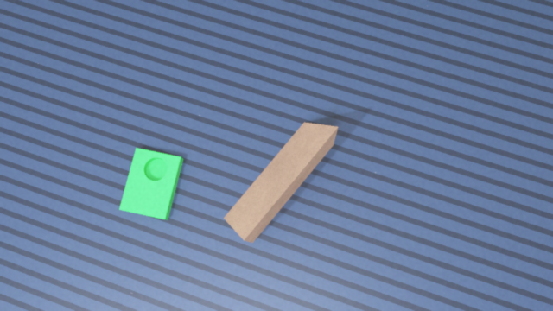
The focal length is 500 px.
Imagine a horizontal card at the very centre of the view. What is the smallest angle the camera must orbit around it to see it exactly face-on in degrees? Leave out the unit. 12
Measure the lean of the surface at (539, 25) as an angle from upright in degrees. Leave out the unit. 90
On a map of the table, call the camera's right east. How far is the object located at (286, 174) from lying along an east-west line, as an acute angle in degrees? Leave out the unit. 50
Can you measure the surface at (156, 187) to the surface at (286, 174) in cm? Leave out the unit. 14
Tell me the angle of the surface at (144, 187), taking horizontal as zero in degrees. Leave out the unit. 0
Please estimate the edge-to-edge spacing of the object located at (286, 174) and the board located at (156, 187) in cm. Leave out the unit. 6
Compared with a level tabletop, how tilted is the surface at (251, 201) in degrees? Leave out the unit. 62
